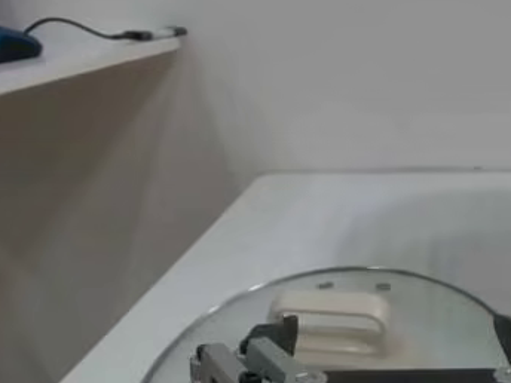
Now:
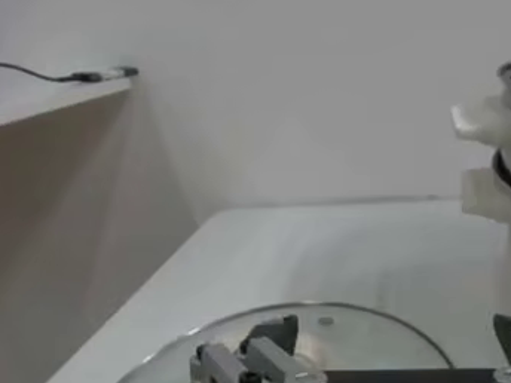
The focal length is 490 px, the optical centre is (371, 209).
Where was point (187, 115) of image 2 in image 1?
[234, 76]
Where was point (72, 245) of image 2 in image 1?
[117, 205]
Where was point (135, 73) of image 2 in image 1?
[184, 33]
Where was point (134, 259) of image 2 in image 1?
[177, 220]
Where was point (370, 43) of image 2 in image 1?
[424, 6]
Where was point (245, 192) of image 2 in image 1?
[289, 156]
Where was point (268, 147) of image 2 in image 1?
[314, 112]
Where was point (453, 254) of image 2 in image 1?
[505, 224]
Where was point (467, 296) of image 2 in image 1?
out of view
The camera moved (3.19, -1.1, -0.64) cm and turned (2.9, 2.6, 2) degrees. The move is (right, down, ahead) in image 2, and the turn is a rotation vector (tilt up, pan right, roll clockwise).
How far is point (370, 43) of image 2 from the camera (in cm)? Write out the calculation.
Same point in image 1: (424, 6)
Lens distortion: small
With the camera's turn undone = (424, 6) rotated by (-2.9, -2.6, -2) degrees = (394, 34)
Disparity in x = 394 - 370 = 24 px
Pixels from centre = 394 - 371 = 23 px
Depth = (focal length * move right - pixels from centre * move ahead) / disparity = (490 * 3.19 - 23 * (-0.64)) / 24 = (1563.1 - (-14.72)) / 24 = 1577.82 / 24 = 65.7 cm
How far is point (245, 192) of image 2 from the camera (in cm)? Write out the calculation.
Same point in image 1: (289, 156)
Lens distortion: small
With the camera's turn undone = (289, 156) rotated by (-2.9, -2.6, -2) degrees = (265, 184)
Disparity in x = 265 - 245 = 20 px
Pixels from centre = 265 - 371 = -106 px
Depth = (focal length * move right - pixels from centre * move ahead) / disparity = (490 * 3.19 - (-106) * (-0.64)) / 20 = (1563.1 - 67.84) / 20 = 1495.26 / 20 = 74.8 cm
